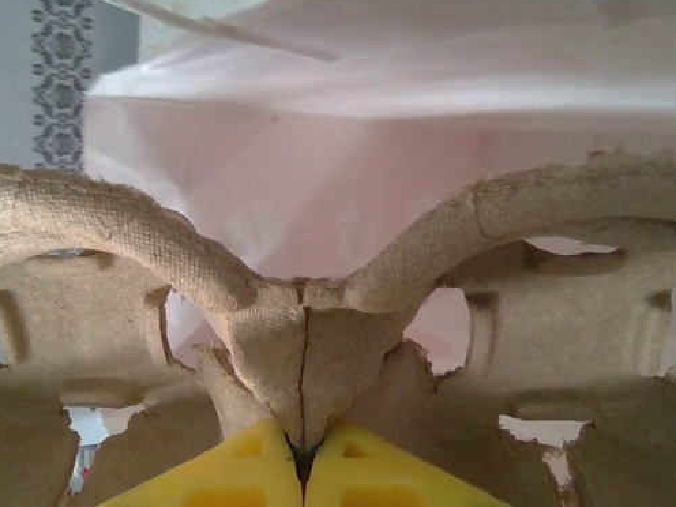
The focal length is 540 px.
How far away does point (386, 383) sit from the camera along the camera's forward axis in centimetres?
9.8

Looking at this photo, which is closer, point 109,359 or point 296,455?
point 296,455

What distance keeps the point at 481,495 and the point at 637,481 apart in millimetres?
62

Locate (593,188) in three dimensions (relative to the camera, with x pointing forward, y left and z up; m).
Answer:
(0.074, -0.034, 0.009)

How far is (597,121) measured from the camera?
12.27 inches

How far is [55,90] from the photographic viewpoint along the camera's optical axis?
632 mm

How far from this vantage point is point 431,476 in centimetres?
7.2

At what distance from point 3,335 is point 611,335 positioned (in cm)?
11.9

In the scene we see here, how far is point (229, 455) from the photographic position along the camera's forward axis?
0.08 metres

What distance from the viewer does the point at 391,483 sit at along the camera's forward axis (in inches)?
2.81

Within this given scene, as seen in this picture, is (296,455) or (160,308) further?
(160,308)

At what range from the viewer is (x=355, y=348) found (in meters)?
0.09

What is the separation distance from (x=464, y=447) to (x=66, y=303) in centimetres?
8.5

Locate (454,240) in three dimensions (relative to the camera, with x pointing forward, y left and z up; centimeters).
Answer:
(7.7, -1.6, 0.2)

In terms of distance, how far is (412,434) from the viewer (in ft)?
0.35

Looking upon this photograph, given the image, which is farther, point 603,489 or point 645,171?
point 603,489

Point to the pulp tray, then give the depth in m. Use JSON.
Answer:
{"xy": [32, 246], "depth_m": 0.083}

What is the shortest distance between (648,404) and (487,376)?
34mm
